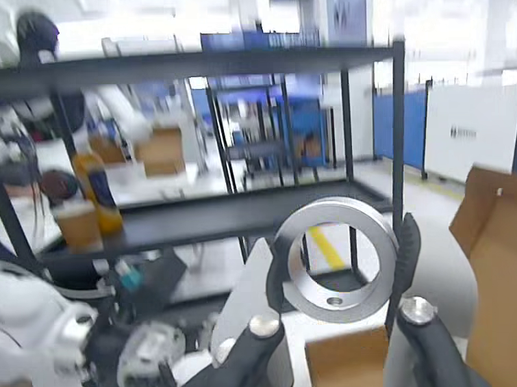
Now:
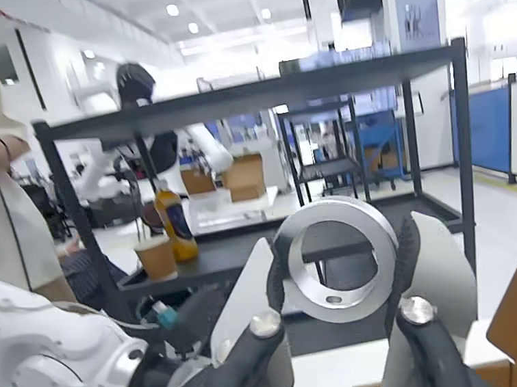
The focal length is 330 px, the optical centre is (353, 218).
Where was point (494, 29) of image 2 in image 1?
[413, 33]
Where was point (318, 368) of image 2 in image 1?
hidden
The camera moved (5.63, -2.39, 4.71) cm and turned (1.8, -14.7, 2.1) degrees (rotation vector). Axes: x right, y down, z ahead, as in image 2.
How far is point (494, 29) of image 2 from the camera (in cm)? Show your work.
In image 1: (413, 33)
Lens distortion: too large to triangulate
Depth ≈ 440.9 cm
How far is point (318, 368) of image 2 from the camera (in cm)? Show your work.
In image 1: hidden, so can't triangulate
Depth ≈ 52.9 cm
